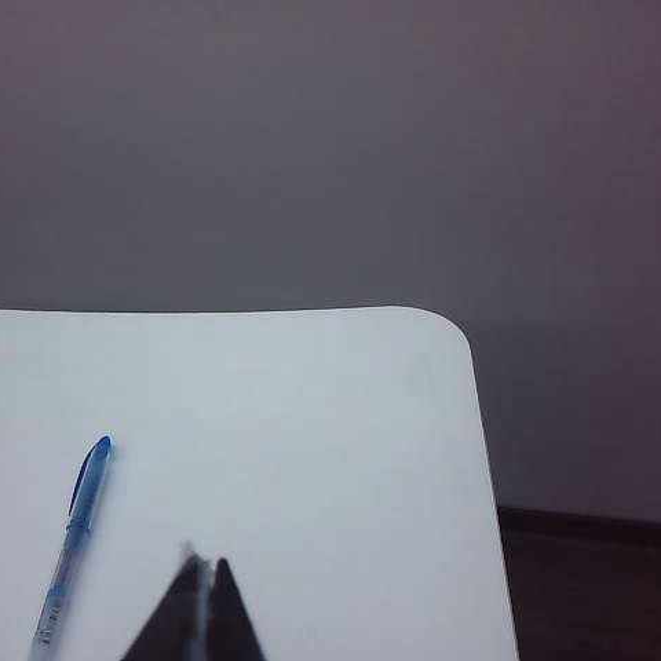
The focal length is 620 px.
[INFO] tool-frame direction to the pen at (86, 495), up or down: down
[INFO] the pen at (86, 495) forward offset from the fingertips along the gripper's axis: 0.190 m
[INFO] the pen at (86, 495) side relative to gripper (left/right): left
